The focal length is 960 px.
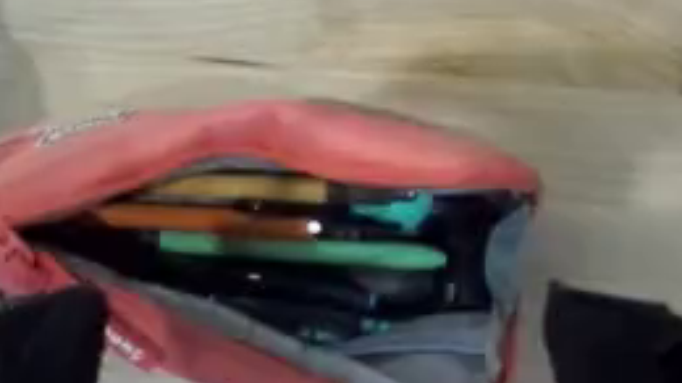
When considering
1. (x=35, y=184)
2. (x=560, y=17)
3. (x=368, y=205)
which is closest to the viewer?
(x=35, y=184)

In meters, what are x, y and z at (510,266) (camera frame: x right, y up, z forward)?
(0.062, -0.028, 0.356)

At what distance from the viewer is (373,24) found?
40.1 centimetres

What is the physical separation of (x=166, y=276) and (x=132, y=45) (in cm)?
10.3

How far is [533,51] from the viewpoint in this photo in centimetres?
39.7

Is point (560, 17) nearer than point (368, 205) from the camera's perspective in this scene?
No

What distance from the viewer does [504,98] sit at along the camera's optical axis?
39.8 cm

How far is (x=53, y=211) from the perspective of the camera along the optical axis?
32.2 cm

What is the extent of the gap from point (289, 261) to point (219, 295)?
0.03 m

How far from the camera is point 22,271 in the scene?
0.32 meters

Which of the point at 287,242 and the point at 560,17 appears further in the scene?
the point at 560,17

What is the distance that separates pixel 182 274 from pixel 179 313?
5.4cm

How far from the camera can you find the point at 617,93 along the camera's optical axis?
39.5 centimetres

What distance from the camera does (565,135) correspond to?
0.40 meters

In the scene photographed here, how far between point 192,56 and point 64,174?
104 millimetres

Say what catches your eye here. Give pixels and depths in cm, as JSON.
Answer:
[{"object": "orange pen", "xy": [211, 213], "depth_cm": 36.8}]

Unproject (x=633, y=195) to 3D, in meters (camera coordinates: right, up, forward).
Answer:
(0.119, -0.002, 0.395)

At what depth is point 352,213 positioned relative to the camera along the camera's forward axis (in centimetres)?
36.7
